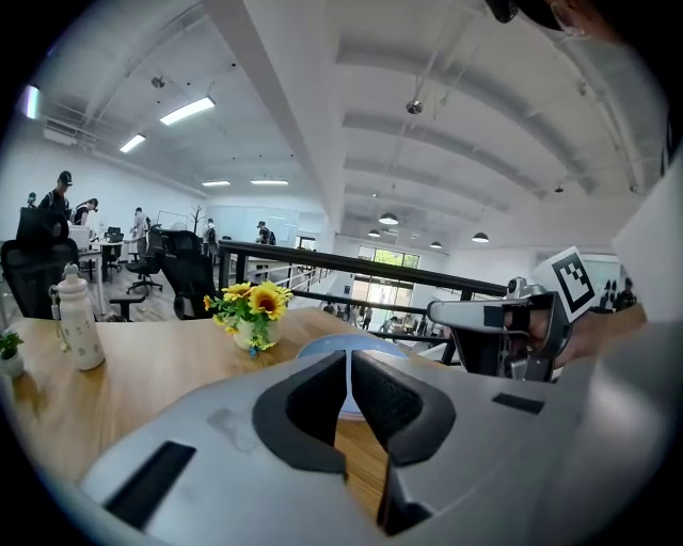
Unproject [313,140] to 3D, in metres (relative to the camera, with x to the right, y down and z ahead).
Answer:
(-0.374, -1.581, 1.591)

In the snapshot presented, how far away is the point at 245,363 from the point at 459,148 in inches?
166.46

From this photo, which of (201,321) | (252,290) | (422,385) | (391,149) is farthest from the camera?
(391,149)

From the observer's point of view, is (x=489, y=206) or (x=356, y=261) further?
(x=489, y=206)

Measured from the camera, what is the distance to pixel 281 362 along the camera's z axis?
1.103 feet

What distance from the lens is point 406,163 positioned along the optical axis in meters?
3.434

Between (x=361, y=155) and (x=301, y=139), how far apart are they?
2.771 metres

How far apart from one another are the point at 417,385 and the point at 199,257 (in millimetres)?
1189

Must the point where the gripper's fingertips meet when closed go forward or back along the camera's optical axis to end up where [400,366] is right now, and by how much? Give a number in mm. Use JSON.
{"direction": "back", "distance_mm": 29}

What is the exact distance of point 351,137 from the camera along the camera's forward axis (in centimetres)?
288.7

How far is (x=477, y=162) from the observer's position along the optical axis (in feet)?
7.896

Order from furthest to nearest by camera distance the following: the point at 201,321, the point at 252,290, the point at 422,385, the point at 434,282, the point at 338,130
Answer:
the point at 338,130
the point at 434,282
the point at 201,321
the point at 252,290
the point at 422,385

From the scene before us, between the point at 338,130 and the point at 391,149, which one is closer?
the point at 338,130

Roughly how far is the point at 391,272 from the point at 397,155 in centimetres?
376.0

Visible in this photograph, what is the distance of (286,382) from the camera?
0.062 metres

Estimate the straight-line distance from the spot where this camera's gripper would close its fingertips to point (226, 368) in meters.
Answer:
0.334

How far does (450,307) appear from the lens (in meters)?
0.146

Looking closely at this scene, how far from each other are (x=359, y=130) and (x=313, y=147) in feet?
5.875

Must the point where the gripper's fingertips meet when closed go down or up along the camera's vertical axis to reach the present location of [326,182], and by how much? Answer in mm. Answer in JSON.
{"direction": "up", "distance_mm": 1726}

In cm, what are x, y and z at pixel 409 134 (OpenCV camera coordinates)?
(125.6, -268.1, 244.7)

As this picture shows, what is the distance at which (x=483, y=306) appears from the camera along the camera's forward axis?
132mm

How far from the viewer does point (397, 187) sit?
14.008ft

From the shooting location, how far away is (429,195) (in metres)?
4.274

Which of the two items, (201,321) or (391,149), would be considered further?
(391,149)

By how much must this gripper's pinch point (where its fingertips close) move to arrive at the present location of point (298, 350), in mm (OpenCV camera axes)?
(-132, 156, 289)

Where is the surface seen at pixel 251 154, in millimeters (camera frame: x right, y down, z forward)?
(-2486, -3166, 3380)

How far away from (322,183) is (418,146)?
88.88 inches
